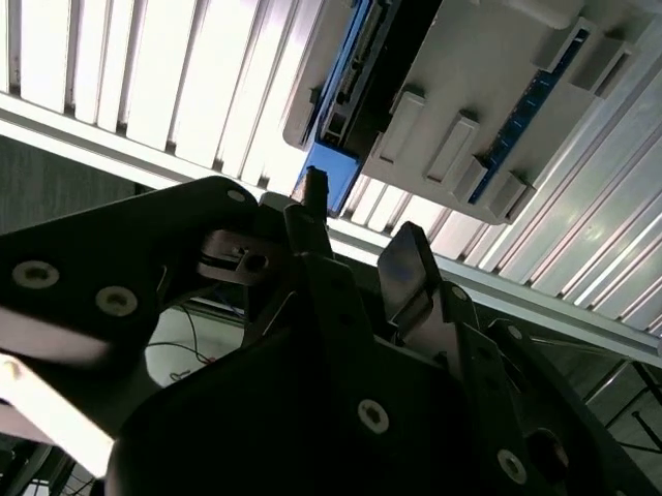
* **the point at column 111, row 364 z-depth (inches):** 2.6
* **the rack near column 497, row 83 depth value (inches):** 11.5
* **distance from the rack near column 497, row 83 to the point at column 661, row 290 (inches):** 11.3
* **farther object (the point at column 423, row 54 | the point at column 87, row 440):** point at column 423, row 54
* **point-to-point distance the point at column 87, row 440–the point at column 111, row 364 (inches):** 0.5
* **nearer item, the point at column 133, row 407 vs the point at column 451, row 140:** point at column 133, row 407
